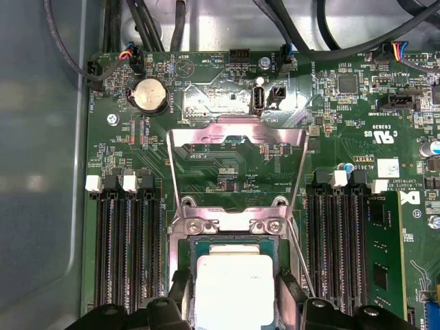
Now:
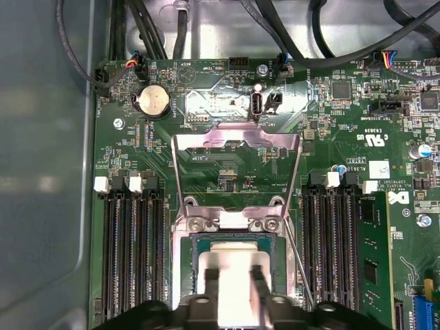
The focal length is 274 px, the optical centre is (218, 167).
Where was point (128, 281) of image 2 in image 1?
[122, 286]
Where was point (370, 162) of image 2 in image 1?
[379, 160]
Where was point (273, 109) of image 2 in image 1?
[276, 104]
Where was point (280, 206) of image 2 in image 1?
[284, 207]
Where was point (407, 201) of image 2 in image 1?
[418, 202]
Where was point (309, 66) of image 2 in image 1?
[314, 58]
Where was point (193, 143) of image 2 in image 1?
[191, 139]
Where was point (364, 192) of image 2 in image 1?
[373, 191]
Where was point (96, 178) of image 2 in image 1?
[88, 177]
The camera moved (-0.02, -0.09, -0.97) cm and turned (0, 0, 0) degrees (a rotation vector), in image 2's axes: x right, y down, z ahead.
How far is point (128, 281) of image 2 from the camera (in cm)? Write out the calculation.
Match in image 1: (122, 286)
Lens distortion: small
With the camera's turn undone = (122, 286) rotated by (0, 0, 0) degrees = (122, 286)
Parallax in x = 122 - 128 = -6 px, too small to triangulate
Depth: about 16.8 cm
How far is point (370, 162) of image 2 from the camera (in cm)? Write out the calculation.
Match in image 1: (379, 160)
Lens distortion: small
With the camera's turn undone = (379, 160) rotated by (0, 0, 0) degrees = (379, 160)
Parallax in x = 379 - 370 = 9 px, too small to triangulate
Depth: about 17.5 cm
